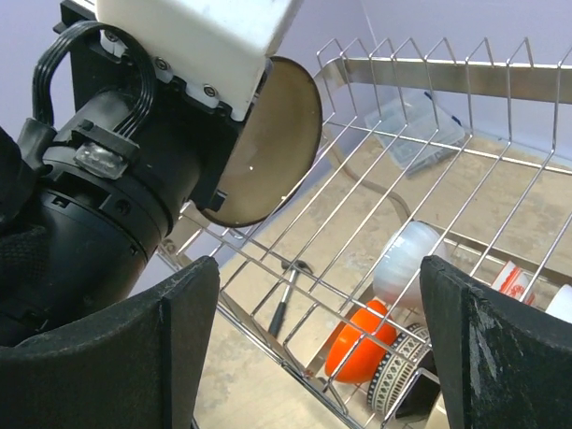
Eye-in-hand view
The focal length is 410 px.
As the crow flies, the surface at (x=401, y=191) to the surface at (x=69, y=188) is 67 centimeters.
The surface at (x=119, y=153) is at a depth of 15 centimeters.
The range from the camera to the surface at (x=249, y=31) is 14 centimeters.
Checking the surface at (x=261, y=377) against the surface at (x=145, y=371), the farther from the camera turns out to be the surface at (x=261, y=377).
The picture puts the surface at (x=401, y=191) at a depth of 75 centimeters.
